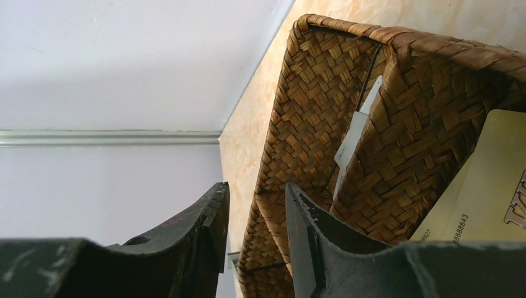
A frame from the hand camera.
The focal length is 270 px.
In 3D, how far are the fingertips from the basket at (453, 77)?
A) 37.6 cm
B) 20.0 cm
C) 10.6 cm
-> C) 10.6 cm
